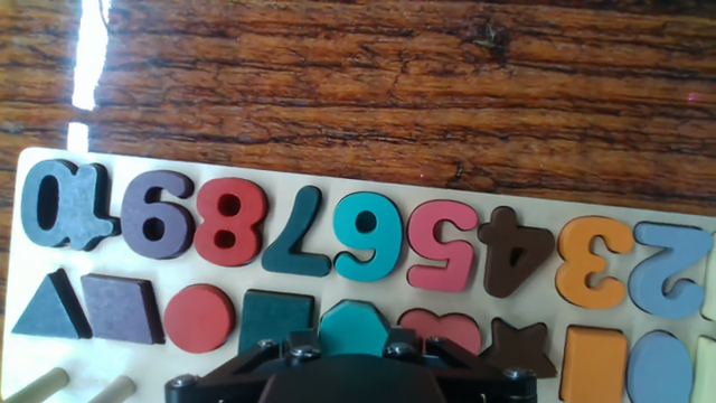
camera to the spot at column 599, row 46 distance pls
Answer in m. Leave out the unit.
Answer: 0.270
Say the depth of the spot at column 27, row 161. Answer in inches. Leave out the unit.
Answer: 11.0
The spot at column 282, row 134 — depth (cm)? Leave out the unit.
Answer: 27.8
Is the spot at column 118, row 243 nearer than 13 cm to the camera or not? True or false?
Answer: false
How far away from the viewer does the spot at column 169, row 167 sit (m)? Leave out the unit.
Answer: 0.277
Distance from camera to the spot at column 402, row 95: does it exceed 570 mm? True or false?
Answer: false
